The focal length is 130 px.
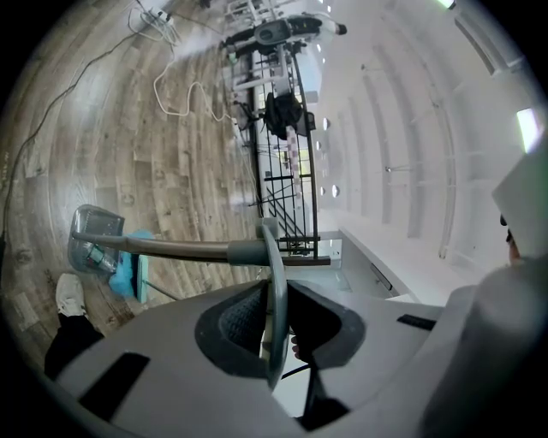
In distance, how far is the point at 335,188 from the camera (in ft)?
17.543

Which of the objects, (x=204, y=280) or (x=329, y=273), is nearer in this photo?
(x=204, y=280)

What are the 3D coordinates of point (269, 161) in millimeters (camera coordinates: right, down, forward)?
(-132, -1048, 2258)

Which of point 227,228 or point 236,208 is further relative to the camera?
point 236,208

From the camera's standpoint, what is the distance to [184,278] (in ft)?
2.232

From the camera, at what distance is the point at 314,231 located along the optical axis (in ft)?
7.773

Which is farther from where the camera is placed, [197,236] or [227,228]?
[227,228]

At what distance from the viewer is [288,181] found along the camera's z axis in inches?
95.18

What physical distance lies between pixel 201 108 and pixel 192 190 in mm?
737

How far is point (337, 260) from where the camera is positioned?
5.033 meters

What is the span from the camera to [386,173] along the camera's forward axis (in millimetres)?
2787

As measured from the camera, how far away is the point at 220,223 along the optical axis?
1.141 metres

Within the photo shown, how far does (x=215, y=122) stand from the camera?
3.340 feet

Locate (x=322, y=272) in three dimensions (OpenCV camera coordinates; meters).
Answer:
(1.945, 2.310, 5.085)

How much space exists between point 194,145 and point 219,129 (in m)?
0.460

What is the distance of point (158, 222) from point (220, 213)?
61.1 cm

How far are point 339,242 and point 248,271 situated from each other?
4.436 meters

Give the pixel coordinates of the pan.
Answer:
(94,239)
